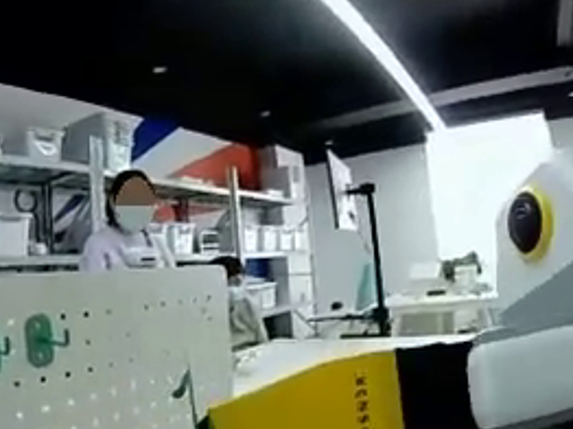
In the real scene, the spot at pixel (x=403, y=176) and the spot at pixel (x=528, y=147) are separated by 1.77 metres, point to point.
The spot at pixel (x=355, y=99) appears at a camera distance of 5.06 metres.
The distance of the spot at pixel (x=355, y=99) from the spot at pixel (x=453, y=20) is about 1.67 metres.
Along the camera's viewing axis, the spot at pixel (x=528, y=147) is 5.39 metres out.
